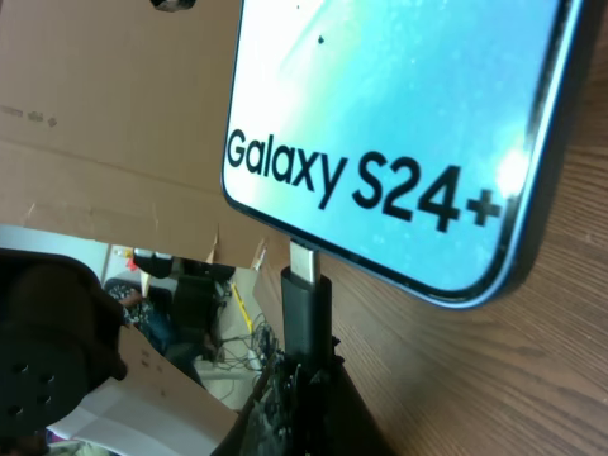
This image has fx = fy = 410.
Input: camera to the point at column 606, row 150 distance pls
In centimeters, please.
Output: 30.6 centimetres.
Input: Out of the point at column 597, row 376 and the point at column 233, row 360, which is closer in?
Output: The point at column 597, row 376.
Input: Say the depth of the point at column 365, row 48. In centimeters, please.
Output: 6.5 centimetres.
Input: depth of the point at column 351, row 167
In centimeters, please.
Output: 6.7 centimetres.
Input: Tell me the distance from the viewpoint to the point at column 41, row 153. In centimeters, please.
Output: 70.6 centimetres.
Input: What is the depth value of the point at column 322, row 224 in centimeters?
Output: 7.2 centimetres.
